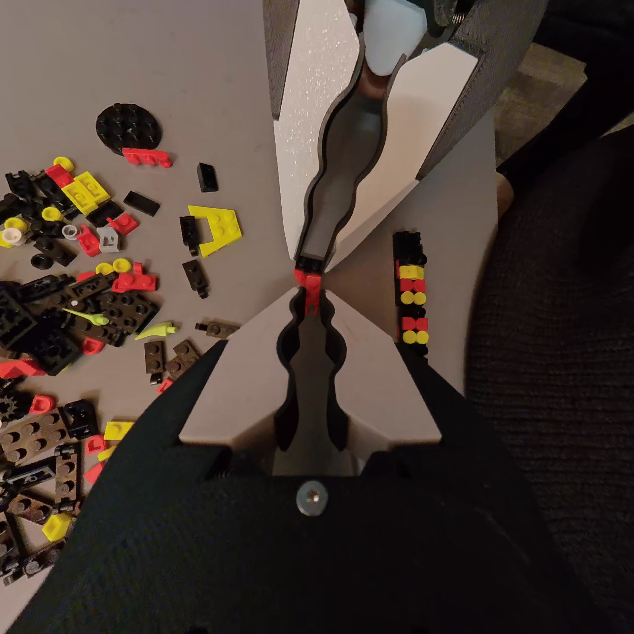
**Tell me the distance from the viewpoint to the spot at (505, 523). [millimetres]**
50 mm

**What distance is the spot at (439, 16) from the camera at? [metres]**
0.089 m

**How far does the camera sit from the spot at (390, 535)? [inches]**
1.8 in

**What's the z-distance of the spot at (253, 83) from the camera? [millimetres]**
176 mm

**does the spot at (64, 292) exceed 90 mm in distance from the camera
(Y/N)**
Y

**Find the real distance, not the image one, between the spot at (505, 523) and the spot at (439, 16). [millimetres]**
145 mm

